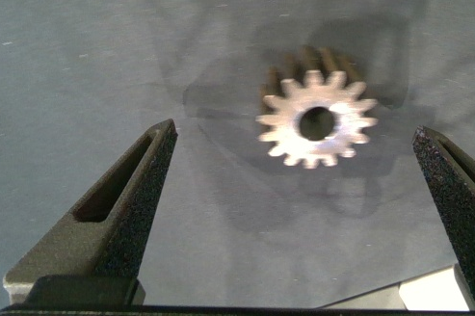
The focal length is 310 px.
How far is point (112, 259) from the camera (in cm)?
7.2
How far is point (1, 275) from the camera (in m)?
0.20
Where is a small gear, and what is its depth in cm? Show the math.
Position in the image: (323, 100)
Edge pixels: (258, 121), (363, 116)
Apparent size = √((363 - 258)² + (121 - 116)²) = 105 px
True size ≈ 3.8 cm
Depth = focal length · true size / apparent size = 310 · 3.8 / 105 = 11.2 cm
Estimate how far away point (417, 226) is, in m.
0.19
